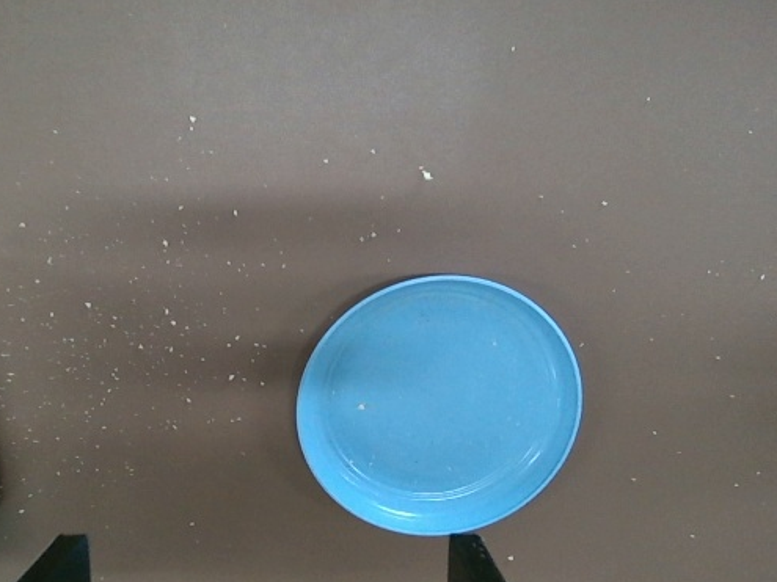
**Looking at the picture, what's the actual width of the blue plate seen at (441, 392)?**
~19.8 centimeters.

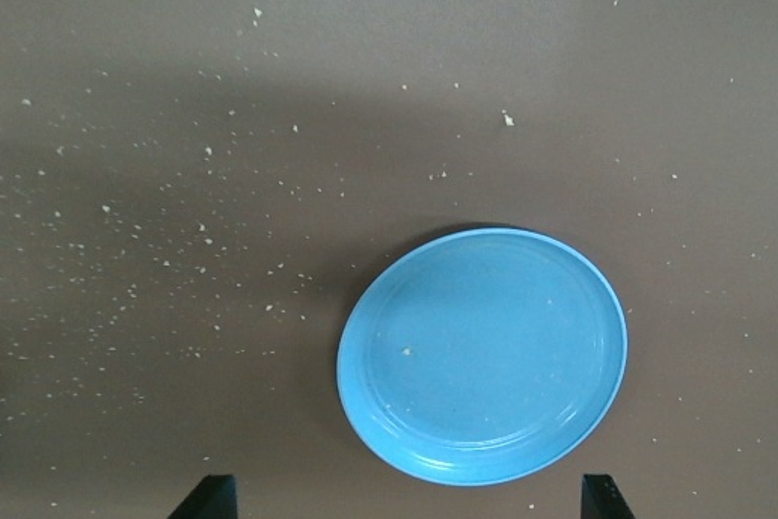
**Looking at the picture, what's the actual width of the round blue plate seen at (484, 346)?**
~19.6 centimeters.

